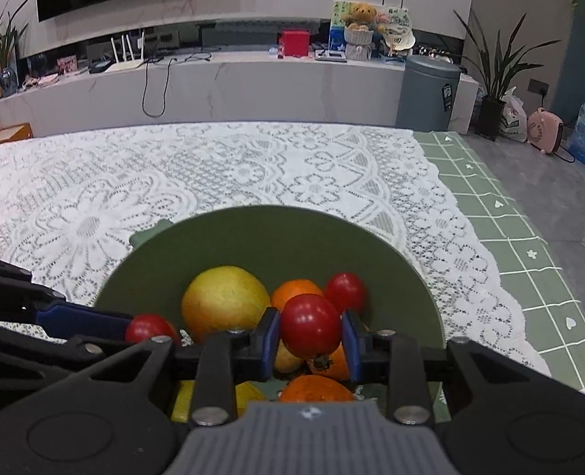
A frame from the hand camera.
<question>How far back from the lens is the spot at (340,146)? Reply in plain English.</question>
<answer>Somewhere near 51 centimeters.</answer>
<question>distance camera the spot at (571,188)
Reply in plain English.</question>
<answer>Depth: 130 centimeters.</answer>
<question>Is the spot at (344,15) farther from the camera than the spot at (320,163)? Answer yes or no.</question>
<answer>Yes</answer>
<question>camera to the spot at (146,5) distance pls
Reply in plain English.</question>
<answer>138 centimeters or so.</answer>
<question>For this image, determine the depth of the spot at (126,109). Reply in plain English.</question>
<answer>I'd say 151 centimeters.</answer>
<question>Let me know the depth of the spot at (251,34). Reply in plain English.</question>
<answer>Roughly 158 centimeters.</answer>
<question>Can you measure the spot at (571,188) to the spot at (251,34)? Reply in plain English.</question>
<answer>I get 185 centimeters.</answer>
